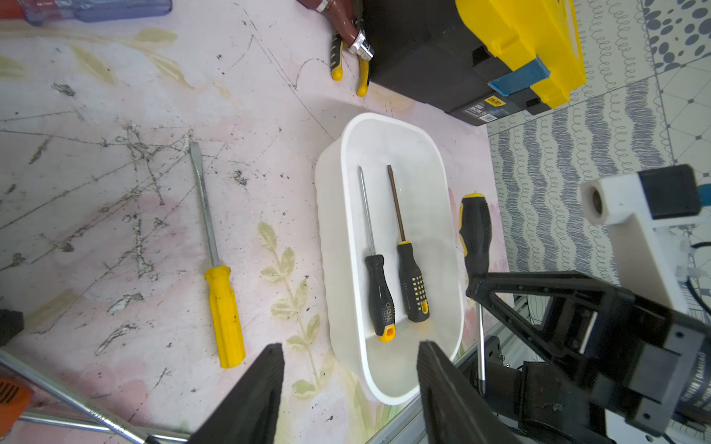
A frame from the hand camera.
Question: An instruction says 'move ___ from the black-handled screwdriver at (378, 292) to reach the yellow screwdriver at (223, 306)' in the camera's view. Which word would make it wrong, left or right?
Answer: right

Question: Would shifting the black-handled screwdriver at (378, 292) to the left, in the camera's view, reduce its clearance from the yellow screwdriver at (223, 306)?
Answer: yes

Question: Which statement about distance from the camera is false: the yellow screwdriver at (223, 306) is nearer or the black-handled screwdriver at (378, 292) is nearer?
Answer: the black-handled screwdriver is nearer

